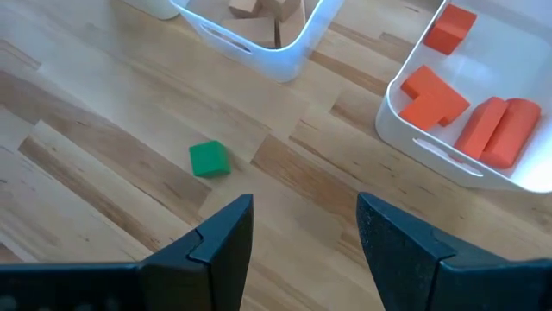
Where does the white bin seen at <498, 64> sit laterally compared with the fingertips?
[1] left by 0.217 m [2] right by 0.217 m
2
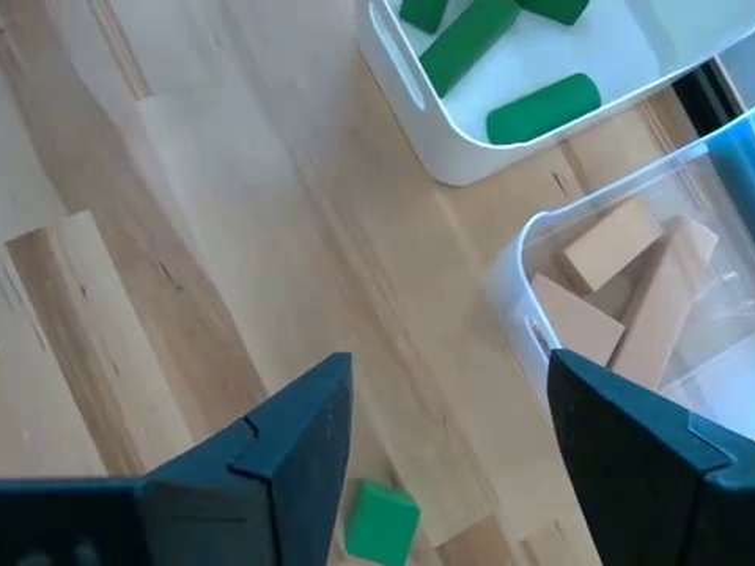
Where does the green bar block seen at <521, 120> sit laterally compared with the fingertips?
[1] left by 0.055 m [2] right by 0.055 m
2
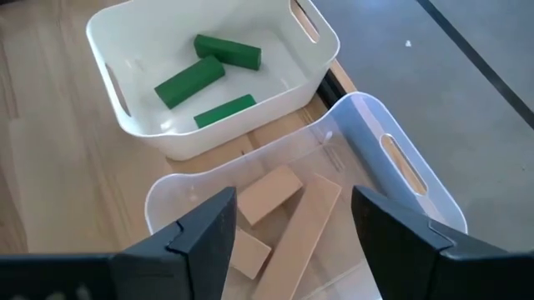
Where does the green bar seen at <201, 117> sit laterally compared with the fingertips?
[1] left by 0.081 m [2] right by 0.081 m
1
